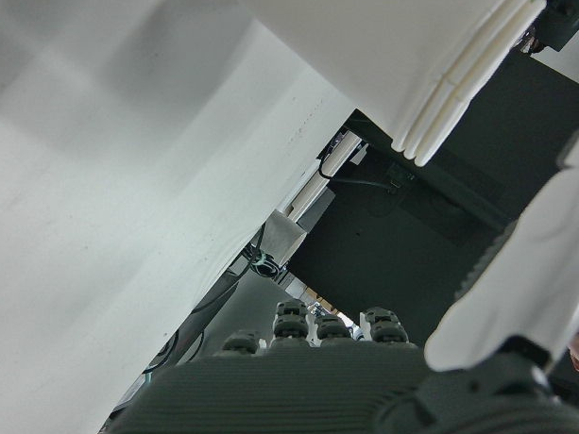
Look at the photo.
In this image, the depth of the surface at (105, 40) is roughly sixteen centimetres.
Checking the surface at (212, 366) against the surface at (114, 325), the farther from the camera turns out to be the surface at (114, 325).
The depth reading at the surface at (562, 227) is seven centimetres.
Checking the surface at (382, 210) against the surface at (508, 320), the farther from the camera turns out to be the surface at (382, 210).
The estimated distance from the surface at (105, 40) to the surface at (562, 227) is sixteen centimetres.
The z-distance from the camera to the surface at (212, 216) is thirty-seven centimetres.
